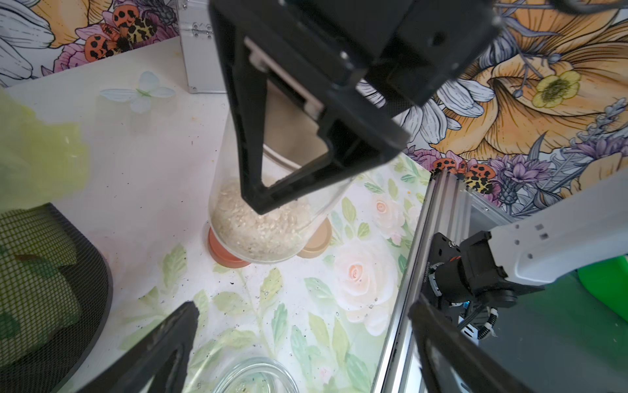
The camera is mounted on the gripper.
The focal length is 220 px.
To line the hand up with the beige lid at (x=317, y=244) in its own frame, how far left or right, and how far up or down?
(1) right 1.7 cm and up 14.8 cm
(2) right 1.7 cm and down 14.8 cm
(2)
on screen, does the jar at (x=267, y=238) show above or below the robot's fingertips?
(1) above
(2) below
(1)
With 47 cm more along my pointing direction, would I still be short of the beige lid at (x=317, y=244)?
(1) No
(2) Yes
(1)
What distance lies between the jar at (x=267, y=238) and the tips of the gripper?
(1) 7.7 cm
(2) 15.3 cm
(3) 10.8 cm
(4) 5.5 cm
(1)
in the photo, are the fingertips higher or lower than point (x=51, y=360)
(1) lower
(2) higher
(2)
